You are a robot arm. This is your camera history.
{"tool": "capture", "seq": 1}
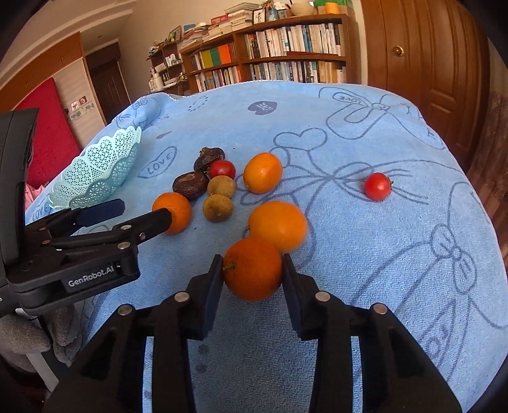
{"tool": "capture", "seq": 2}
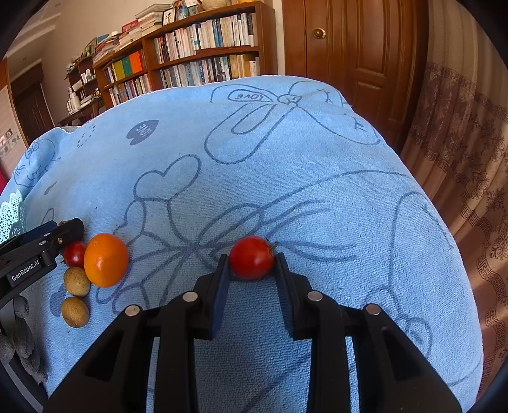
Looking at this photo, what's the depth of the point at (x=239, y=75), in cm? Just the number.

91.5

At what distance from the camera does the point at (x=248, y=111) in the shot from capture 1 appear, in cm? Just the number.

36.4

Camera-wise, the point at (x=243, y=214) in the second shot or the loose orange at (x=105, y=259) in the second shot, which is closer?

loose orange at (x=105, y=259) in the second shot

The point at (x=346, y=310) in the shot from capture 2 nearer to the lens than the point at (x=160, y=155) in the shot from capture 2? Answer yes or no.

yes

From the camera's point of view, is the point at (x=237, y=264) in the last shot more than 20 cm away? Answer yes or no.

no

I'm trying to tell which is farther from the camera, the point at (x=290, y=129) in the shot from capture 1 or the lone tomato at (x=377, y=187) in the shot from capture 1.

point at (x=290, y=129) in the shot from capture 1

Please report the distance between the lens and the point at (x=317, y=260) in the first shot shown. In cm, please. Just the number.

13.6

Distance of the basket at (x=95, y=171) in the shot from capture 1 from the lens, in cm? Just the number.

30.7

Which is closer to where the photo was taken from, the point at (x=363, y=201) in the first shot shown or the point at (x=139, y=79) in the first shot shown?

point at (x=363, y=201) in the first shot shown

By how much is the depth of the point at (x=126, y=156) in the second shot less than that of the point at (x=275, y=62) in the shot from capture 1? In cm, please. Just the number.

84.0

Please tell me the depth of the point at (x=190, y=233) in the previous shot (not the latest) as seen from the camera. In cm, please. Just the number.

17.8

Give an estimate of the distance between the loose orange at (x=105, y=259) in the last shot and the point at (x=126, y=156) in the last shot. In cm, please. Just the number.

18.0

